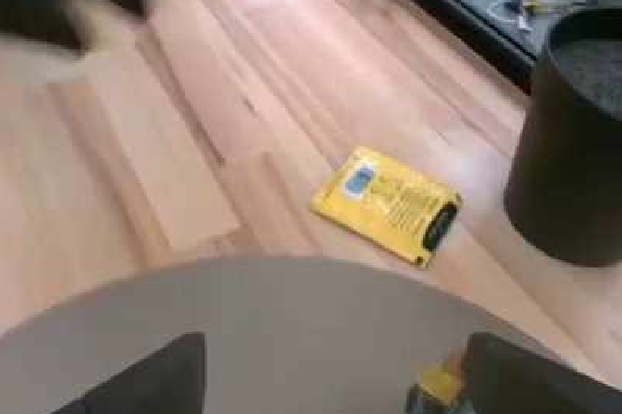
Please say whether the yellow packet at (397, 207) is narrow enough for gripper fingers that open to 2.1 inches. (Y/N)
N

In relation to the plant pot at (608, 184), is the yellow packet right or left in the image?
Left

